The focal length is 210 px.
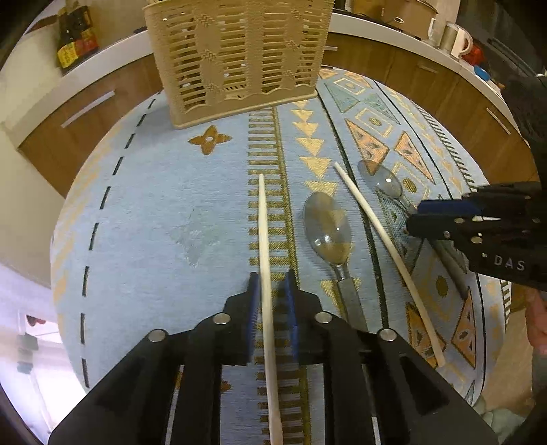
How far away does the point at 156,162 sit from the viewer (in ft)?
0.571

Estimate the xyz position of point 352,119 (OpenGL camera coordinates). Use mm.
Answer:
(95, 129, -216)

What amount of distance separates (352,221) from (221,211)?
10.0 centimetres

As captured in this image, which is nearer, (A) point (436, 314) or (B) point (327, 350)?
(B) point (327, 350)

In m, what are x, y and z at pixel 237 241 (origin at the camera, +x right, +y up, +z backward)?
(-0.025, -0.010, -0.143)

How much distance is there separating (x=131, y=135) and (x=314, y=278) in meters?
0.253

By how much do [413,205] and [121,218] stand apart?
26.3cm

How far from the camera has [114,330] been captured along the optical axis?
0.107 m

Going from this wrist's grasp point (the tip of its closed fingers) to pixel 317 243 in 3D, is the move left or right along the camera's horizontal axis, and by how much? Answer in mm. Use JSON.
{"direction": "right", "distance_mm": 30}

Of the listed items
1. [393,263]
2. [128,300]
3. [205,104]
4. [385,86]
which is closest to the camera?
[128,300]

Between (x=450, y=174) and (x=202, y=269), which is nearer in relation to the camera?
(x=202, y=269)

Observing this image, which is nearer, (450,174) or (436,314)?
(436,314)

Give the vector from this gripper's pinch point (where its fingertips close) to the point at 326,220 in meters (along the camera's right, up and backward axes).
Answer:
(0.037, 0.039, -0.012)

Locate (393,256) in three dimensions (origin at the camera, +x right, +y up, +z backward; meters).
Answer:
(0.091, -0.023, -0.140)

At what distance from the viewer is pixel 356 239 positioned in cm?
14.7

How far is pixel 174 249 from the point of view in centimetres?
13.8

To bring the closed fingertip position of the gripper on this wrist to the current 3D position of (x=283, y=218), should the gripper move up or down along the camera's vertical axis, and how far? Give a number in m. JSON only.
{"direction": "up", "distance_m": 0.041}

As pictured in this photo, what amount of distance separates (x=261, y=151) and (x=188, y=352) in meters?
0.166

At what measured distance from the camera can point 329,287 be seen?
5.17 inches

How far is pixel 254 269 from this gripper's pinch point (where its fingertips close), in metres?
0.015

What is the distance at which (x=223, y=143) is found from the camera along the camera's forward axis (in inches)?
7.29

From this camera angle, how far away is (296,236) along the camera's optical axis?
0.480ft

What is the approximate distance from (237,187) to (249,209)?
0.073 feet

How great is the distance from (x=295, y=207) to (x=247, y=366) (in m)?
0.116

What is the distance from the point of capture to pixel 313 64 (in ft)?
0.621

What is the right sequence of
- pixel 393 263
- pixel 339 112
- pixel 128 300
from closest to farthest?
pixel 128 300 → pixel 393 263 → pixel 339 112

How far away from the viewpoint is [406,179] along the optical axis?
17.9cm
